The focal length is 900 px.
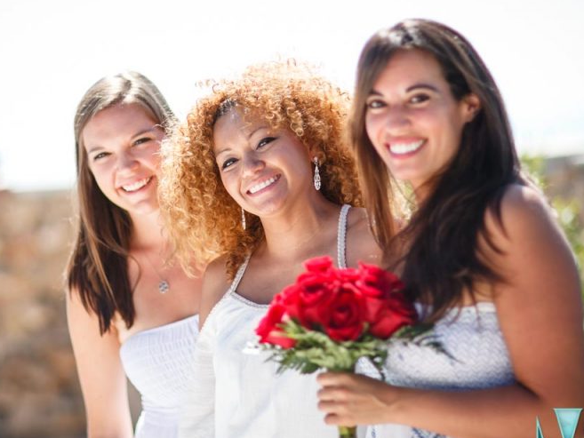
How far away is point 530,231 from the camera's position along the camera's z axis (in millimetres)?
2140

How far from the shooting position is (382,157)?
240 centimetres

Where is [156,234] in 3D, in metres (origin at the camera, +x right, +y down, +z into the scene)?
(-0.56, 0.06, 3.65)

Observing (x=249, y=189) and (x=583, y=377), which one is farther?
(x=249, y=189)

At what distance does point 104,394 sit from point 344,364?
166cm

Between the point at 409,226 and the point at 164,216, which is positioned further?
the point at 164,216

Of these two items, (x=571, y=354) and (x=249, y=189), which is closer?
(x=571, y=354)

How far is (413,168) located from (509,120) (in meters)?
0.31

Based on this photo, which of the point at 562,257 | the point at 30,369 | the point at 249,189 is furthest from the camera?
the point at 30,369

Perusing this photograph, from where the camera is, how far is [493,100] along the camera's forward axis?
2.32 m

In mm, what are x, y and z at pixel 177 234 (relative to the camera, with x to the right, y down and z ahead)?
(-409, 54, 3198)

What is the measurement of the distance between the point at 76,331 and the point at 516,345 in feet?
6.38

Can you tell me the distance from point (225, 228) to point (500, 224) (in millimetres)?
1211

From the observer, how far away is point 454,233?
224cm

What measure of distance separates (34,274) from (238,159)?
5.80 meters

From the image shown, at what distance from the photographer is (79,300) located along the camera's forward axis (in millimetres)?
3527

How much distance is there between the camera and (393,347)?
2.40m

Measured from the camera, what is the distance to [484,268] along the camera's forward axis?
7.14ft

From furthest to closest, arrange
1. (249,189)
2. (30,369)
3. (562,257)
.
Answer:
(30,369), (249,189), (562,257)

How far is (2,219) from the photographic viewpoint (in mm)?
8188

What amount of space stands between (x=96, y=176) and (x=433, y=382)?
169 centimetres

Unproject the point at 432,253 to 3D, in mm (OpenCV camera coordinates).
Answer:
(354, 87, 2283)

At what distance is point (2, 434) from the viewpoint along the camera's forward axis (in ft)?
24.8
